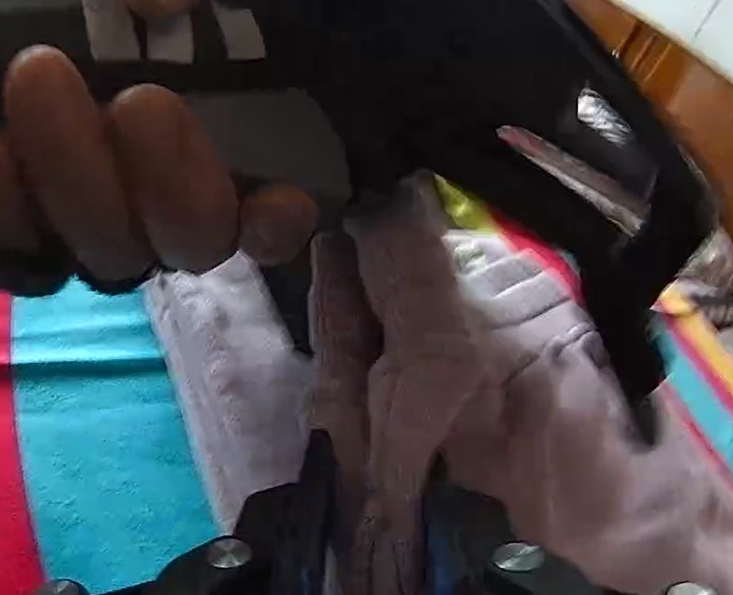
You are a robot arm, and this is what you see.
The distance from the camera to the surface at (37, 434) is 16.5 centimeters.
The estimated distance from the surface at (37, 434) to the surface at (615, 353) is 18.3 centimeters.
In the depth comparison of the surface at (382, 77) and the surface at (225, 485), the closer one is the surface at (382, 77).
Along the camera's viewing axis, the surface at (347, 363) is 13.4 centimeters out.
